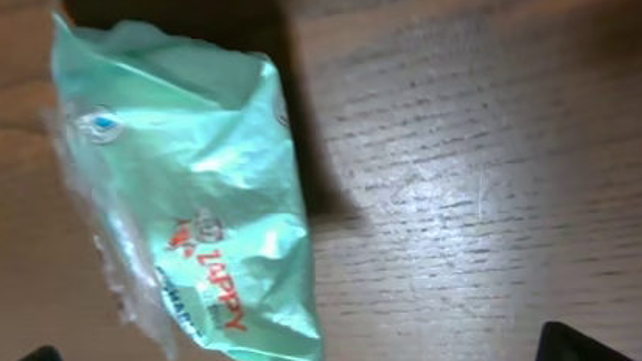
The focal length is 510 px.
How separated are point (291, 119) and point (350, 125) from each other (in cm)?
1.8

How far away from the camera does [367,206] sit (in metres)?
0.164

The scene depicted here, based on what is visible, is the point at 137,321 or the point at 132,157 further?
the point at 137,321

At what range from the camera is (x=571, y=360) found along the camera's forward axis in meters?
0.085

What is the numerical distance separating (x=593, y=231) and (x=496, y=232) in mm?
26

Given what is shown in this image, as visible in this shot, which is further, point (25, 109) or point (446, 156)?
point (25, 109)

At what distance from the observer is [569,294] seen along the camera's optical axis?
0.162 m

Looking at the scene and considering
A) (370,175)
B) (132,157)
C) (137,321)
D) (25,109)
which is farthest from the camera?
(137,321)

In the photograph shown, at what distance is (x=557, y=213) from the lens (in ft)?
0.488

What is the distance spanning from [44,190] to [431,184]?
15.7 cm

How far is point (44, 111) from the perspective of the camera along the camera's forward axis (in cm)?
18.1

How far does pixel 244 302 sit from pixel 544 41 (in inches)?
4.11

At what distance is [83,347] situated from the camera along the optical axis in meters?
0.260

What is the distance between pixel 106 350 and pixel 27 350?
0.065m

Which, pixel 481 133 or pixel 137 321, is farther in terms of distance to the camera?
pixel 137 321

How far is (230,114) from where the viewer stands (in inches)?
5.11

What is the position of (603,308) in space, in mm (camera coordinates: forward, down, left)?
(161, 40, -88)

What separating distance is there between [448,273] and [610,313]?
5.0cm

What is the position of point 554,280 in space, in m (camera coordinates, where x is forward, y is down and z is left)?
(0.161, 0.031, -0.072)

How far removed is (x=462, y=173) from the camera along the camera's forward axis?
15.0 cm

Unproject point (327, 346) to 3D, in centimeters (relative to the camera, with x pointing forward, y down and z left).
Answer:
(20.6, 6.8, -0.2)

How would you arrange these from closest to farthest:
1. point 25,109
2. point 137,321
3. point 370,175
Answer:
point 370,175, point 25,109, point 137,321

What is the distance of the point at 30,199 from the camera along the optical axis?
0.687ft
